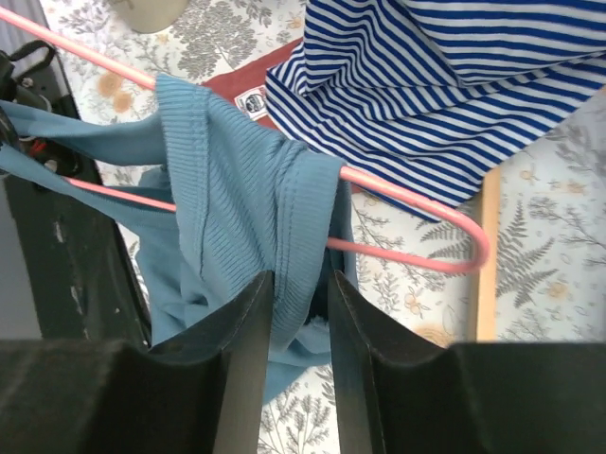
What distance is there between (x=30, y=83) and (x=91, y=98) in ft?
0.347

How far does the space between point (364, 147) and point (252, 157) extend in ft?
0.771

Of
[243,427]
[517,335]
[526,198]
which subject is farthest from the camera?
[526,198]

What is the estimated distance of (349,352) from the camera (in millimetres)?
81

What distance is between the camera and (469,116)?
309mm

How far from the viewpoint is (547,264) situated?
0.325 meters

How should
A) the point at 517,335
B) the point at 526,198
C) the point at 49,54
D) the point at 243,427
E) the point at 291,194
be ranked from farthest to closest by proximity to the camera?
the point at 49,54
the point at 526,198
the point at 517,335
the point at 291,194
the point at 243,427

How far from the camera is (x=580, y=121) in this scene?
0.348 meters

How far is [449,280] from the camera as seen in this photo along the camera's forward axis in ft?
1.114

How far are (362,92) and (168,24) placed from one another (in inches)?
12.01

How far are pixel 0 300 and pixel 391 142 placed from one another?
0.490m

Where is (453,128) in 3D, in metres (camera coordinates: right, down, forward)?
(0.129, -0.089, 0.318)

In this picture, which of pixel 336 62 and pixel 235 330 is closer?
pixel 235 330

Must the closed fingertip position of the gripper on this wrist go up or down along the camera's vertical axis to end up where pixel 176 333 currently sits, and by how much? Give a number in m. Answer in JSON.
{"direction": "down", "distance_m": 0.081}

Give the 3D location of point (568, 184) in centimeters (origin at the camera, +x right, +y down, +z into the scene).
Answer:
(24.3, -4.2, 33.7)

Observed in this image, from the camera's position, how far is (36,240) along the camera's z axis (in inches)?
17.92

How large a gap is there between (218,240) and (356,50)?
24.1 cm

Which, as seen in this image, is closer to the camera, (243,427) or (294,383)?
(243,427)

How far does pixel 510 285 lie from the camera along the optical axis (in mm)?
327

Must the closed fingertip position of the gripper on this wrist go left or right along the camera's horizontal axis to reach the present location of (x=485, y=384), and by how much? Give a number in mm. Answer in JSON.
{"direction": "right", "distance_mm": 17}

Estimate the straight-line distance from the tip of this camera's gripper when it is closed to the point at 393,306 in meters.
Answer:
0.219

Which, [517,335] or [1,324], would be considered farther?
[1,324]

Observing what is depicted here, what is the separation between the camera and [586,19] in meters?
0.204

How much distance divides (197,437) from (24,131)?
0.760 ft

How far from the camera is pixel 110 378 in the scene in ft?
0.105

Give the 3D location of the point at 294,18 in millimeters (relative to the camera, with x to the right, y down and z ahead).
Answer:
(-10, -260, 450)

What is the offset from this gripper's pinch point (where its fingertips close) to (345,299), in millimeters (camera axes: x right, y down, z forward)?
(13, 0, -42)
